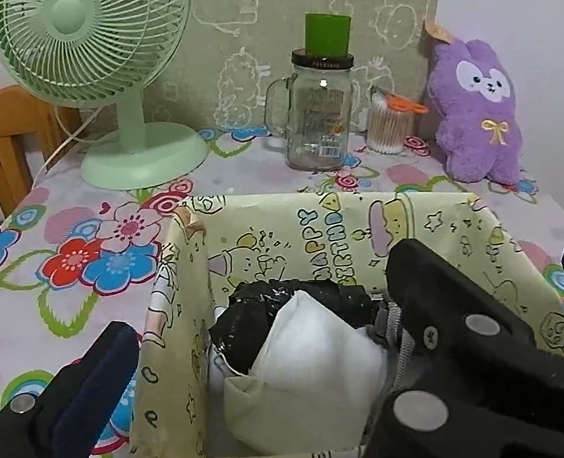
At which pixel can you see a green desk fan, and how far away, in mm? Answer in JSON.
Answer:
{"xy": [88, 20], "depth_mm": 257}

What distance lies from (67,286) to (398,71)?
20.24 inches

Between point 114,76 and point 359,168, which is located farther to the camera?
point 359,168

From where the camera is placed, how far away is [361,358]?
0.195 meters

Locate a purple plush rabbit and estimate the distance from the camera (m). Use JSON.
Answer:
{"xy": [478, 117], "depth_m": 0.419}

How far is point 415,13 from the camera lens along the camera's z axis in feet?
1.490

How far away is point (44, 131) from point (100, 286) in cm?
38.1

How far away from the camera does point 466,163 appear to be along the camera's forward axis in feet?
1.415

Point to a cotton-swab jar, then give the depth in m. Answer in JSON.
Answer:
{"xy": [388, 127], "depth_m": 0.479}

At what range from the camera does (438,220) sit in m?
0.229

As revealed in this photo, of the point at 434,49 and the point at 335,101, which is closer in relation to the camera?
the point at 335,101

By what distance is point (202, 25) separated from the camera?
467 millimetres

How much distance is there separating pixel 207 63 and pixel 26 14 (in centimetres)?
29.1

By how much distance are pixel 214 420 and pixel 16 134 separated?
0.592 metres

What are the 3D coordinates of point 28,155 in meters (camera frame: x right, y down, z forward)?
(-0.466, -0.132, 0.560)

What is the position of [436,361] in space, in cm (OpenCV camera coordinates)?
(2.6, 2.2, 5.6)

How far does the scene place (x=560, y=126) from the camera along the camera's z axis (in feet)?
1.791

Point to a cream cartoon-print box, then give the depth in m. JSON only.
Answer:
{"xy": [342, 221], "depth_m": 0.223}

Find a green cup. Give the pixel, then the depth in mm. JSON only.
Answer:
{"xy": [327, 36], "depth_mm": 364}

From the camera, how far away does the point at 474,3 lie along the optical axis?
1.430 ft

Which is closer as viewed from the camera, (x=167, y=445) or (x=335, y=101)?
(x=167, y=445)

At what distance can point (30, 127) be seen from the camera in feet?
1.630
